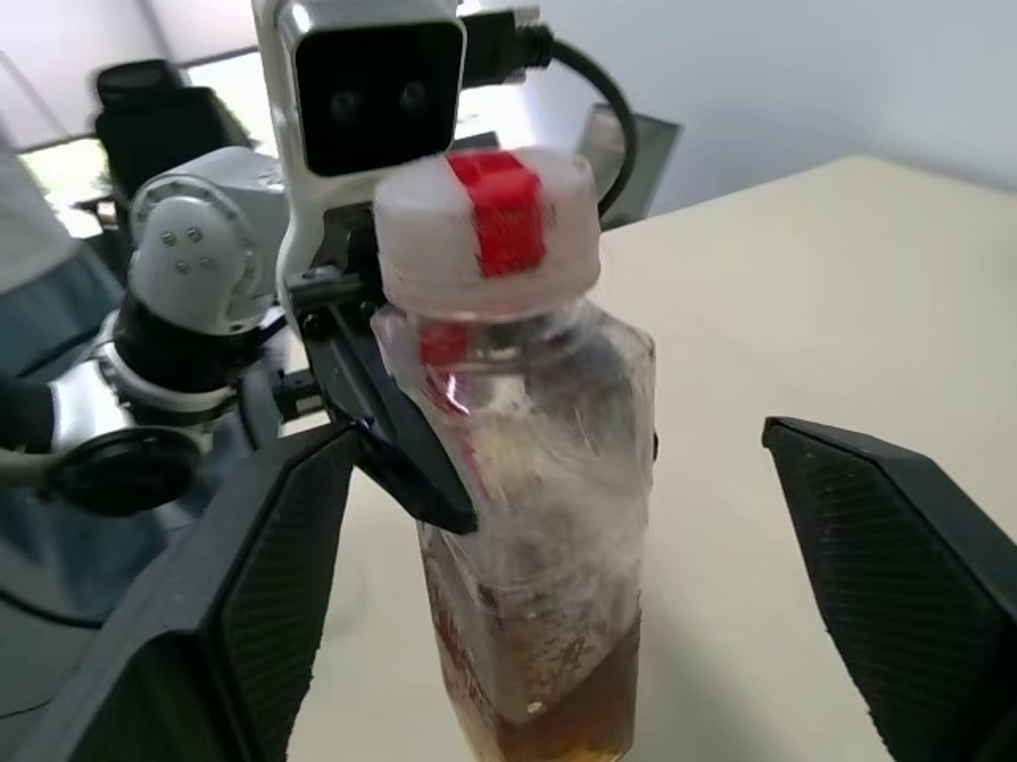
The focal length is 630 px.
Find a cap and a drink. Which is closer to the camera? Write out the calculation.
Cap: pixel (490, 219), depth ~ 9.2 cm
Drink: pixel (549, 716), depth ~ 16.2 cm
Compare the depths: 9.2 < 16.2
Answer: cap
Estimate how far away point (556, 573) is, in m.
0.132
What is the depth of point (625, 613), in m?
0.160
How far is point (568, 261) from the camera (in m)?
0.100
